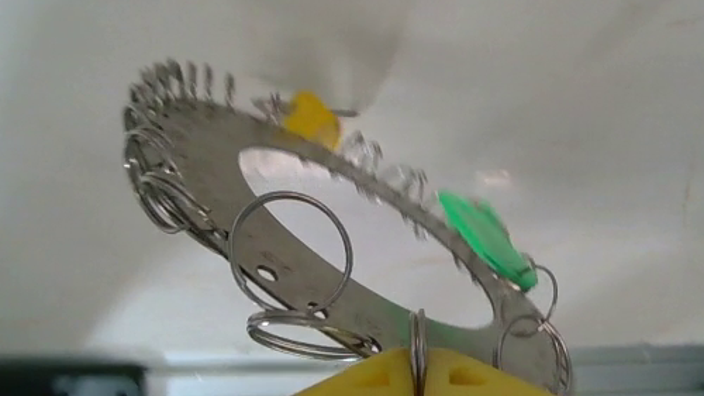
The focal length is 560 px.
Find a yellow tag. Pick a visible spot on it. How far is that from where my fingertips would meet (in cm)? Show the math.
Where the fingertips would meet: at (421, 378), depth ≈ 9.4 cm
Yellow tag: at (313, 120), depth ≈ 26.6 cm
Ahead = object depth - fingertip depth = 26.6 - 9.4 = 17.2 cm
Right of the fingertips ≈ -4.9 cm
Down from the fingertips ≈ -6.0 cm
Total distance = √(ahead² + right² + down²) = √(17.2² + (-4.9)² + (-6.0)²) = 18.9 cm
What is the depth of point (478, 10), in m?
0.27
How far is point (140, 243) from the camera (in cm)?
28.7
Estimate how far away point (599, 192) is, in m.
0.33
